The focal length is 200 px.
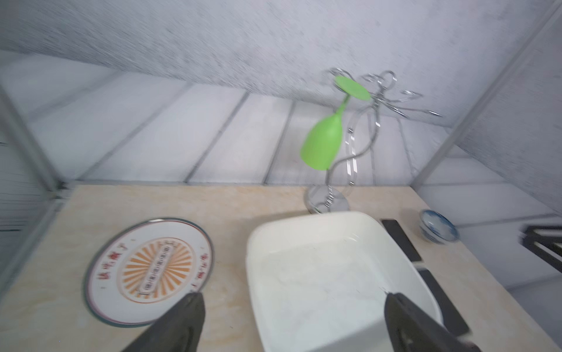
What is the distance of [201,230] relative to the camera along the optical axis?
41.8 centimetres

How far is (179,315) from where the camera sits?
2.88 inches

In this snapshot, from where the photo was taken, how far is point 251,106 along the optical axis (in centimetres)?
47.4

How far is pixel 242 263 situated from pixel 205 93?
0.350 m

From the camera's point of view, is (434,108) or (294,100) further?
(434,108)

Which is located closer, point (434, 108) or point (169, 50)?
point (169, 50)

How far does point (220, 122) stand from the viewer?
478 millimetres

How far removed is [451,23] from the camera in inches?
19.91

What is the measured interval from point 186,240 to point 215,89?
12.05 inches

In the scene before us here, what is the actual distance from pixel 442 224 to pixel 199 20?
0.809 metres

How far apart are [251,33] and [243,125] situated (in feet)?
0.603

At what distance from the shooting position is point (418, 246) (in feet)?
1.918

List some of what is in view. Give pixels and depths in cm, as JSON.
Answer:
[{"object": "orange-patterned plate", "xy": [149, 272], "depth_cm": 34.0}]

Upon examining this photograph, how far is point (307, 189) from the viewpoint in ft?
2.061

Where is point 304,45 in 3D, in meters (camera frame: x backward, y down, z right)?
(-0.457, -0.301, 0.043)

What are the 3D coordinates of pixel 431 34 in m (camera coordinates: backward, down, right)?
(-0.511, -0.365, 0.376)

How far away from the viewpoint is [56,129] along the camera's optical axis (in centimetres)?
37.5
